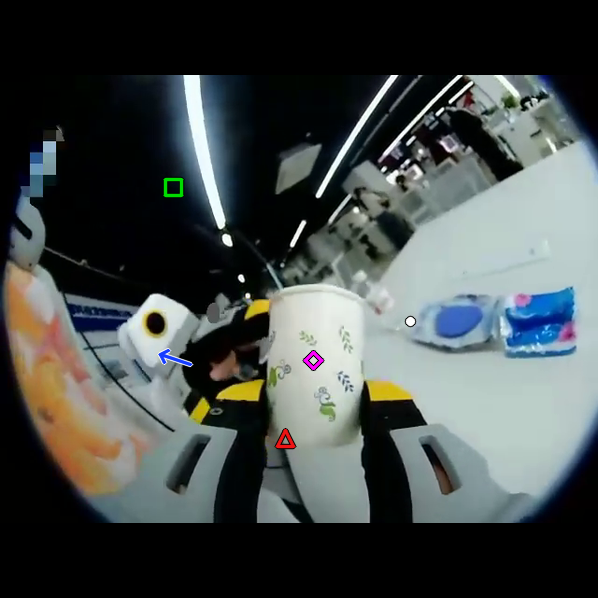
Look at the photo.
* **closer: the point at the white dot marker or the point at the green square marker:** the point at the white dot marker
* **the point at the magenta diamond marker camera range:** 3.6 in
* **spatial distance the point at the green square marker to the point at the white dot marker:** 110.8 in
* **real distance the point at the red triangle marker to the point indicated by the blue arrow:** 5.6 in
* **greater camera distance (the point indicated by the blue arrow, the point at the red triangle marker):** the point indicated by the blue arrow
